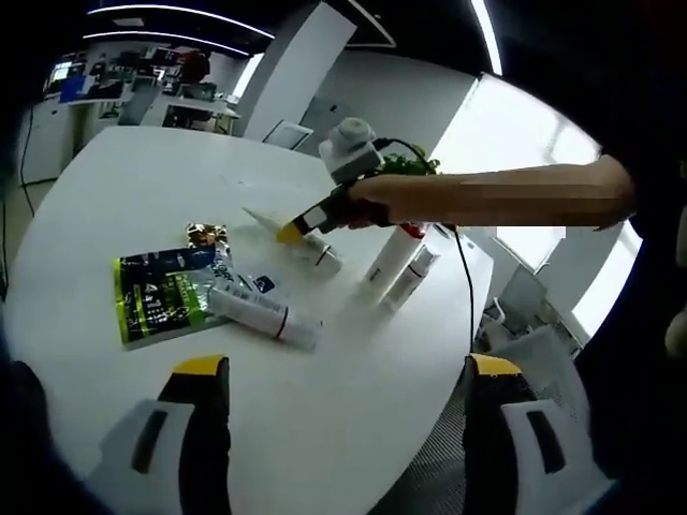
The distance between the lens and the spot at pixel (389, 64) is 244 cm.
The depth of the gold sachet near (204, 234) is 27 cm.
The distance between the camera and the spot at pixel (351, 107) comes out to 287 cm.
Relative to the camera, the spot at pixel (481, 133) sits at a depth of 202 cm.
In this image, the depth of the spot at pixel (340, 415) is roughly 18 cm.
